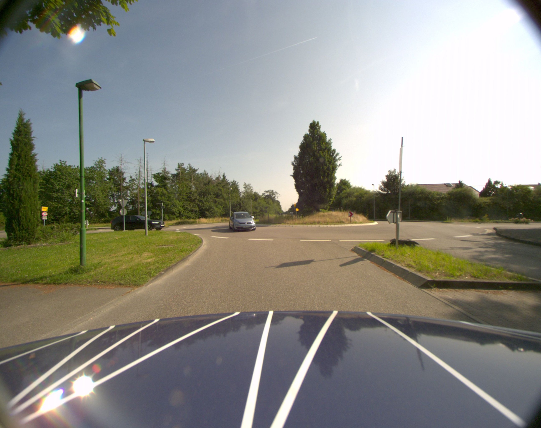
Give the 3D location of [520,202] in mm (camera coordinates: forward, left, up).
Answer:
(31545, -41273, 2317)

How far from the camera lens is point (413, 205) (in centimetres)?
3295

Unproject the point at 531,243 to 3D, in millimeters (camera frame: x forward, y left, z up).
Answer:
(8402, -11516, -1201)

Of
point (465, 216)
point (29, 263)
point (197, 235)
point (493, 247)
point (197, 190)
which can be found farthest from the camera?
point (197, 190)

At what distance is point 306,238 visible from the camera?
448 inches

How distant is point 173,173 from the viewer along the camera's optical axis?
51.9 metres

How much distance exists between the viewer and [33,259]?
7149 millimetres

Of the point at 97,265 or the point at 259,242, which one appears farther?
the point at 259,242

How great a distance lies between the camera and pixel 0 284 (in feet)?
16.1

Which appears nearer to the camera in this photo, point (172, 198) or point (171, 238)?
point (171, 238)

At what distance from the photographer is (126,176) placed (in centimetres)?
4879

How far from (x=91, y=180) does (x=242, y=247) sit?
4108 cm

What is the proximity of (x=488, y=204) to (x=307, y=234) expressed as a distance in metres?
38.7

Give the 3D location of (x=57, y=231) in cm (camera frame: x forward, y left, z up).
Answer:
(1207, 1364, -99)

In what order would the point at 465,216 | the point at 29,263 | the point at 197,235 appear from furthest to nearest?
1. the point at 465,216
2. the point at 197,235
3. the point at 29,263

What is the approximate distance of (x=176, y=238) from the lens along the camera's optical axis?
10980 millimetres

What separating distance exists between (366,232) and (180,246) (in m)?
12.0

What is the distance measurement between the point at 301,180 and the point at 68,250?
19.5m

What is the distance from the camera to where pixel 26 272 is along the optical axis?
5.53 m

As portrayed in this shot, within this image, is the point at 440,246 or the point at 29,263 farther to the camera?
the point at 440,246

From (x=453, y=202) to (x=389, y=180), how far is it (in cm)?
1040

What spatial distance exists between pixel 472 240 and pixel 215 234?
15.6m

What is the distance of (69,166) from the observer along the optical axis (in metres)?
31.6
